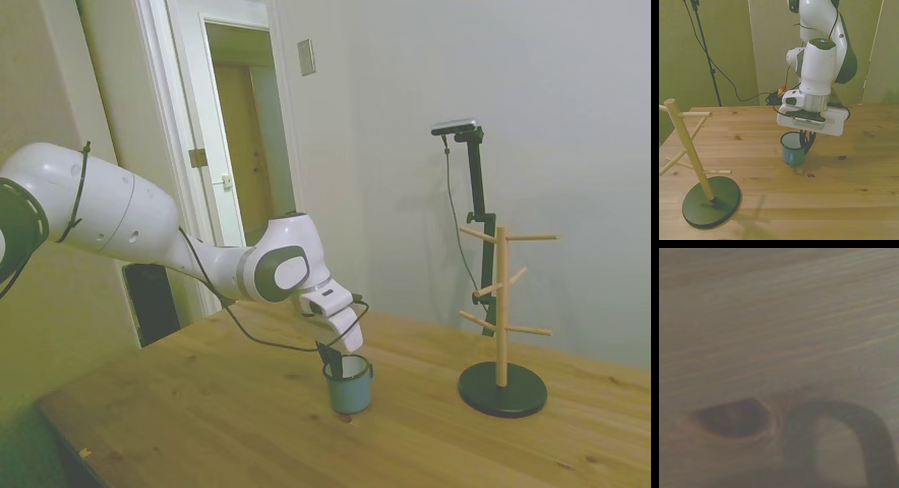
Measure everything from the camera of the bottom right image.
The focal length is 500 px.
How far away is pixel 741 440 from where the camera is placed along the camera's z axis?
0.181m

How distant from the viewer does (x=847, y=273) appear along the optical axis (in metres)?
0.201

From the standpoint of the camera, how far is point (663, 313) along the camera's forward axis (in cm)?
18.6

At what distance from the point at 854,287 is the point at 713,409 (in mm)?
73

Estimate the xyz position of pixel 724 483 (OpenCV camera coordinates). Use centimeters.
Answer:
(-1.9, 4.1, 17.7)

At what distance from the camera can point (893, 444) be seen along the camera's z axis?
0.623ft

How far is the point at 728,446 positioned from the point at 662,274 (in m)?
0.069

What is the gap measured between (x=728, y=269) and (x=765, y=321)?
2.4 centimetres

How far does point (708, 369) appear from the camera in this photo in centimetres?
18.5

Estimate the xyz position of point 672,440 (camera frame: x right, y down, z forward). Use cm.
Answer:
(-3.8, 2.6, 17.7)

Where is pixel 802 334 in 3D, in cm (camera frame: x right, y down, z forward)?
(0.9, -1.3, 19.3)

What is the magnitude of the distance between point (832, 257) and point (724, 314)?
4.9 cm

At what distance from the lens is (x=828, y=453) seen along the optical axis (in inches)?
7.30

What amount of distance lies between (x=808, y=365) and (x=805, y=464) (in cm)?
3.7

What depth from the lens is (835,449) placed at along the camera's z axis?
0.186 metres

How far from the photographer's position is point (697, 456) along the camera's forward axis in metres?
0.178

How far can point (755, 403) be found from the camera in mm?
185

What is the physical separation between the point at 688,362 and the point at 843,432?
0.207 ft
